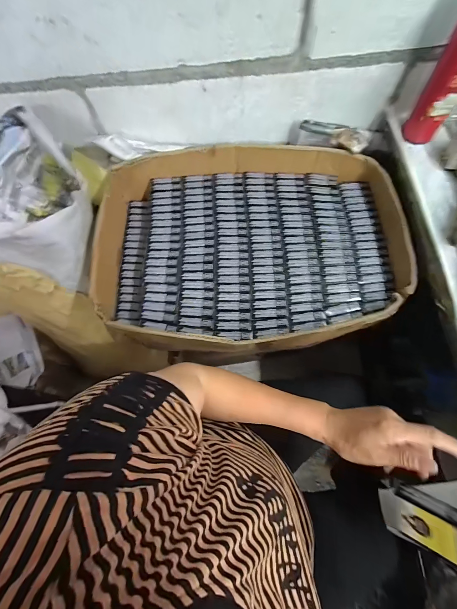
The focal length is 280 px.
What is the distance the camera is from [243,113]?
57.2 centimetres

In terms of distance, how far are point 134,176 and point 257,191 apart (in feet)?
0.94

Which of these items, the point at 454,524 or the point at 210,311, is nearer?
the point at 454,524

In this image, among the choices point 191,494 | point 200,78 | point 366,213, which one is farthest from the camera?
point 366,213

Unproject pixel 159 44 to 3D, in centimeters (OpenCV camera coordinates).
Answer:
(-11.6, -43.9, 45.5)

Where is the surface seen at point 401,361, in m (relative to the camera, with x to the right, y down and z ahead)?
(0.626, 0.203, 0.997)

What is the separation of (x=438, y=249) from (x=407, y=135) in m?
0.27

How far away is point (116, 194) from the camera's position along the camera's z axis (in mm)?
583

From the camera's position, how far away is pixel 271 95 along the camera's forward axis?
0.54m

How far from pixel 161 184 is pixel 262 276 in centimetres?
32.3

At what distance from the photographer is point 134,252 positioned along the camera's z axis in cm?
65.1

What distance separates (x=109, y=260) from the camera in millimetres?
559

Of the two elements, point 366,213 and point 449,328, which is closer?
point 449,328

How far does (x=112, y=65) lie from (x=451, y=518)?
79.6cm

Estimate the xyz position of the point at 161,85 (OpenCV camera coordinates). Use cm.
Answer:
(-13.0, -42.7, 52.7)

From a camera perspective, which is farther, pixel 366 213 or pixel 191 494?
pixel 366 213

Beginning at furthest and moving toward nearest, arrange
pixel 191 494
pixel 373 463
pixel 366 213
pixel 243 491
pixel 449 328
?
pixel 366 213 → pixel 449 328 → pixel 373 463 → pixel 243 491 → pixel 191 494

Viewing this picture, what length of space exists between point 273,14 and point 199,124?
244 mm

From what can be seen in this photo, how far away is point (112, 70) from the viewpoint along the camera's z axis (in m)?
0.50

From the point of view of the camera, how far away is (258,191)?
636 mm

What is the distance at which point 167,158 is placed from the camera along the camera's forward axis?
0.61 metres

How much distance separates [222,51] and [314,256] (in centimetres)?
40.0

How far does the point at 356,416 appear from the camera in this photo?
0.33 meters
